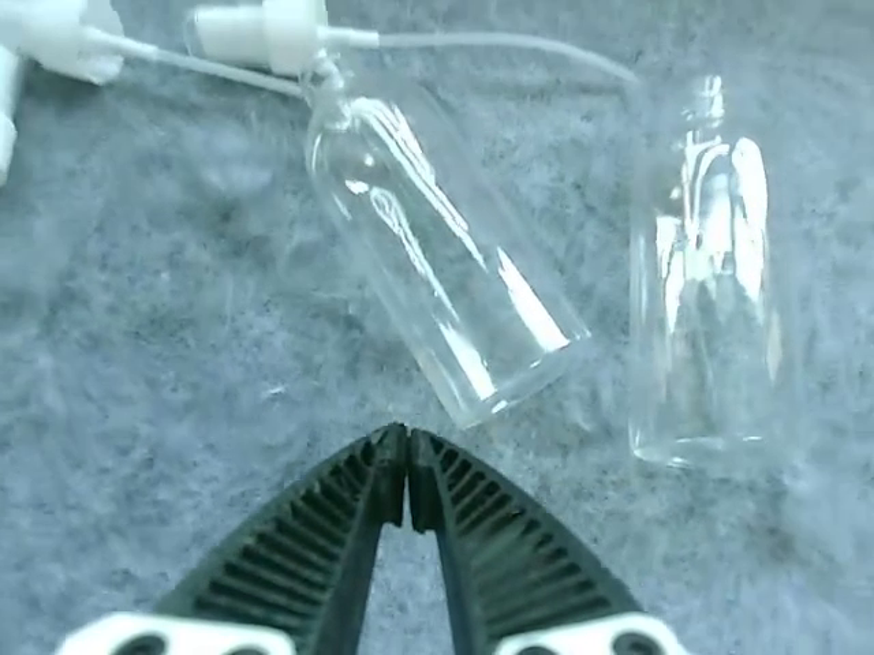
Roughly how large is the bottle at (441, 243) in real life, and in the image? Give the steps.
Real size: about 12.2 cm
Endpoints: (325, 56), (534, 391)
Apparent size = sqrt((534 - 325)^2 + (391 - 56)^2) = 395 px
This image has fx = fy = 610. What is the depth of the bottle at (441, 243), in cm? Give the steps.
Depth = focal length * real size / apparent size = 610 * 12.2 / 395 = 18.8 cm
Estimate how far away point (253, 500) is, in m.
0.163
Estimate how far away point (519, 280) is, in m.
0.188
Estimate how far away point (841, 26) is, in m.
0.231
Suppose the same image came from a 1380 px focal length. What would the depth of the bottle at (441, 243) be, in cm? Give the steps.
Depth = focal length * real size / apparent size = 1380 * 12.2 / 395 = 42.6 cm
